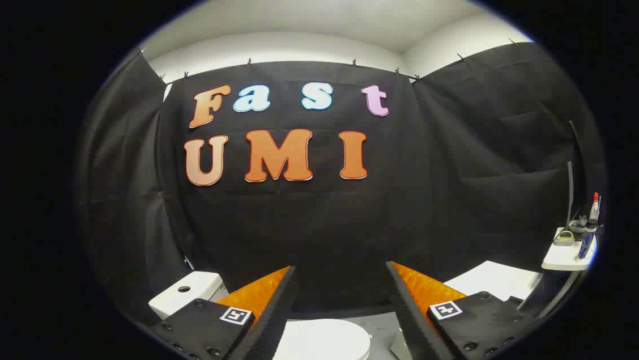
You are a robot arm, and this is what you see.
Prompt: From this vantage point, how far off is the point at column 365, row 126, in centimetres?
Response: 122.2

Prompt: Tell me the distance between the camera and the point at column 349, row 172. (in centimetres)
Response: 113.5

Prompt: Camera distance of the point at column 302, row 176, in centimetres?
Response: 107.7

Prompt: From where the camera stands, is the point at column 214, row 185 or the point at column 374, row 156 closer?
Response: point at column 214, row 185

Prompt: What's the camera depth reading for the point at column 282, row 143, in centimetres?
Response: 109.5

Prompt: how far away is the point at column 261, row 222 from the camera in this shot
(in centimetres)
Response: 102.4

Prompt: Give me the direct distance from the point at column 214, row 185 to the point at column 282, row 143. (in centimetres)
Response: 51.5

